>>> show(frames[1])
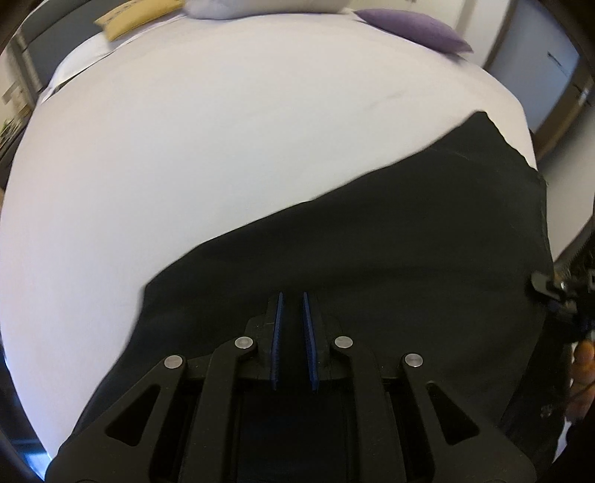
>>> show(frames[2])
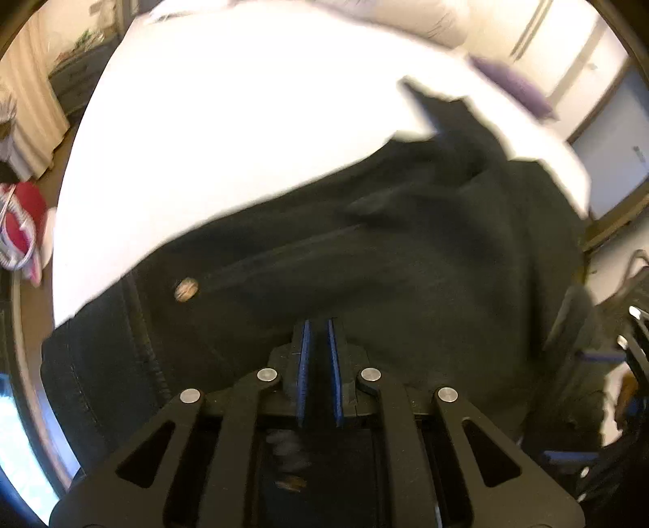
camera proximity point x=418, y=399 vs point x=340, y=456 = point x=418, y=399
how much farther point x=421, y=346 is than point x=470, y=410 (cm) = 6.3
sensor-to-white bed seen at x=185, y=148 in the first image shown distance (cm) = 20.2
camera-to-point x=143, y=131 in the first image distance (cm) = 21.5
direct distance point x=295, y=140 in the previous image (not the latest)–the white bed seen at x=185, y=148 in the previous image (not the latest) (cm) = 11.3
